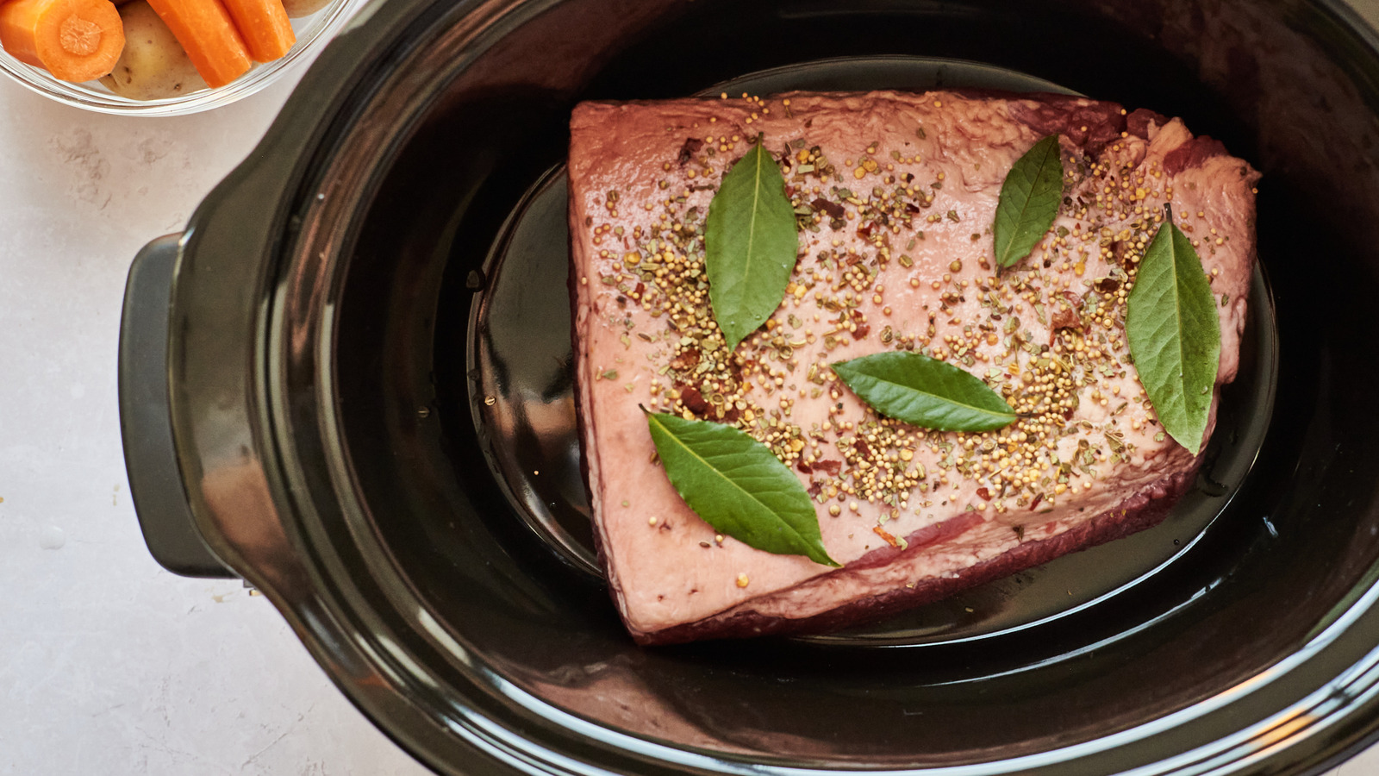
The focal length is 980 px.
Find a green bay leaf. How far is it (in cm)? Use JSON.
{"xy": [1176, 333], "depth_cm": 28.7}
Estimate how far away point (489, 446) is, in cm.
33.8
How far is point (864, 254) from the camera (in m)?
0.292
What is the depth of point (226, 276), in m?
0.251
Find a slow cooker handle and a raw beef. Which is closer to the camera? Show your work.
Slow cooker handle: at (156, 419), depth ≈ 26.3 cm
Raw beef: at (873, 301), depth ≈ 29.0 cm
Depths: 26.3 < 29.0
Answer: slow cooker handle
